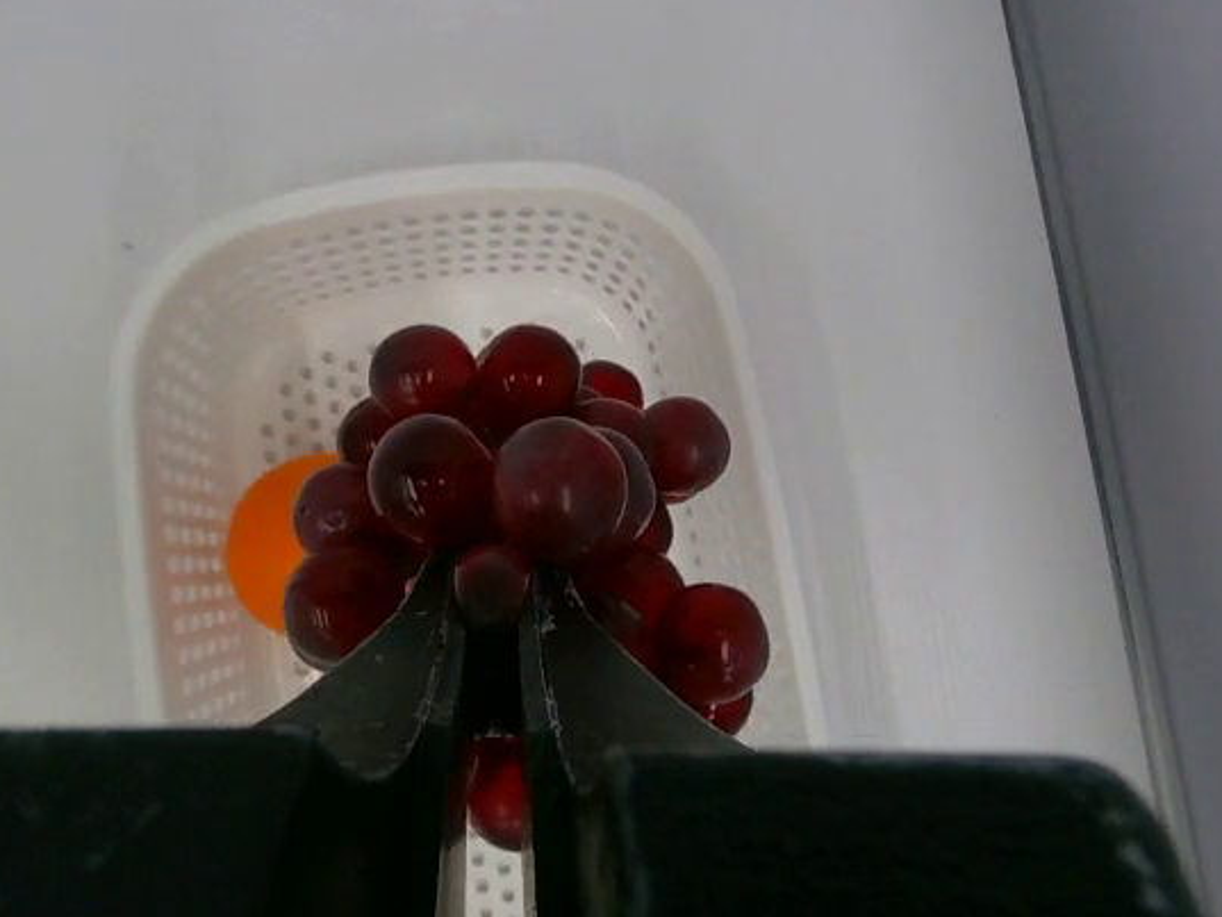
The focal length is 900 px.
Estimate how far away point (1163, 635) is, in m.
0.436
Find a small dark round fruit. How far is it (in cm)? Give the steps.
Pixel: (558, 474)
Edges: (560, 417), (560, 560)
Size in the image = 560 - 417 = 143 px
Real size ≈ 2.1 cm
Distance = focal length · real size / size in the image = 900 · 2.1 / 143 = 13.2 cm
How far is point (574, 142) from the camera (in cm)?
44.1
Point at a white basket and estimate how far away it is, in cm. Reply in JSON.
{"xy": [244, 347], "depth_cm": 39.6}
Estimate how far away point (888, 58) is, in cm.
45.9
